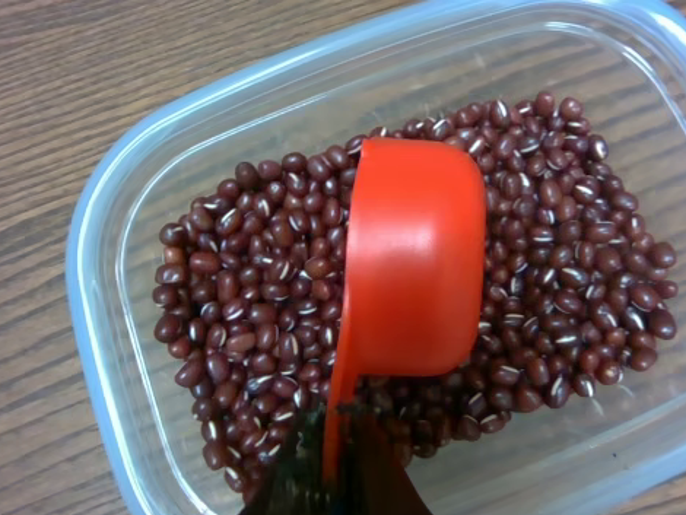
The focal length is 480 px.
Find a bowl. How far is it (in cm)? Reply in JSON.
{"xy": [441, 56], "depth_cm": 19.2}
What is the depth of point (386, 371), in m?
0.107
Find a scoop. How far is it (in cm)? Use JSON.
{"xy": [415, 239], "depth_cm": 9.8}
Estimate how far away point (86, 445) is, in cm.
16.9
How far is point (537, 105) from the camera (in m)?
0.145
